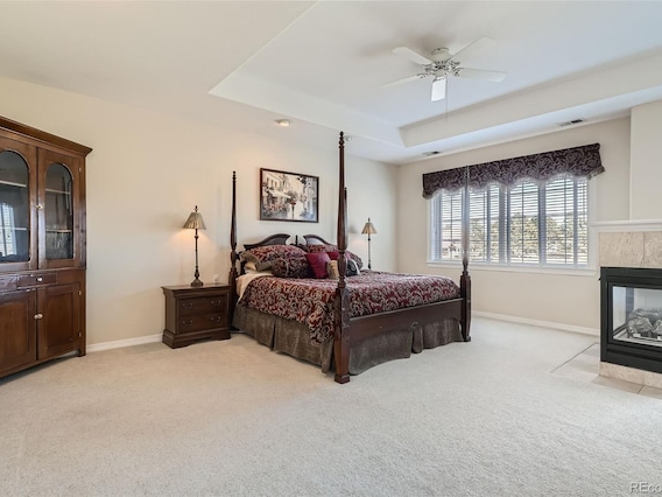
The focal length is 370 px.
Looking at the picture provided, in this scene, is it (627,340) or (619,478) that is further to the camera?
(627,340)

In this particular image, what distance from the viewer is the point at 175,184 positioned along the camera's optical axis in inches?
175

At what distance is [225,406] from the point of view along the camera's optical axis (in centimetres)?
258

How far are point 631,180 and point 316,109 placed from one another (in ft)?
12.1

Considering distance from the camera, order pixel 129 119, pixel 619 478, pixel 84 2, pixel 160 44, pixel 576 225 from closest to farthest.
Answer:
pixel 619 478, pixel 84 2, pixel 160 44, pixel 129 119, pixel 576 225

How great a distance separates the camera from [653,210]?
3.92 metres

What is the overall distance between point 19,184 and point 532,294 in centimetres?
601

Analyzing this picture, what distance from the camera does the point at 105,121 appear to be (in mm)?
3980

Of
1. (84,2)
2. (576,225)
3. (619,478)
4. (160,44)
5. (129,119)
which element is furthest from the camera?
(576,225)

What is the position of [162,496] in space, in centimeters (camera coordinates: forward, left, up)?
(167, 76, -112)

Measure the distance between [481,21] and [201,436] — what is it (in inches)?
143

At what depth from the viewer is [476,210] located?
5.93m

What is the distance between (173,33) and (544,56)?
3.31m

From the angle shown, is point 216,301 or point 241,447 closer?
point 241,447

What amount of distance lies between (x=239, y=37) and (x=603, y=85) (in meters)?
3.67

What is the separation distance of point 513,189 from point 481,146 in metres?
0.82

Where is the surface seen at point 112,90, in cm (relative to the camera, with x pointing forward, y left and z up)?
(372, 220, 159)

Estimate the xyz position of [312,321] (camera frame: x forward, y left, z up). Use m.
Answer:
(3.21, 0.16, -0.64)

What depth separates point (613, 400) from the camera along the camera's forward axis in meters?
2.71

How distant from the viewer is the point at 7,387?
9.50 feet

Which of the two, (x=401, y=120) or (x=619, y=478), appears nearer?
(x=619, y=478)

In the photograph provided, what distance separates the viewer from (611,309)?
10.6 ft

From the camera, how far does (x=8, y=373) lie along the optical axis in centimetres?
296
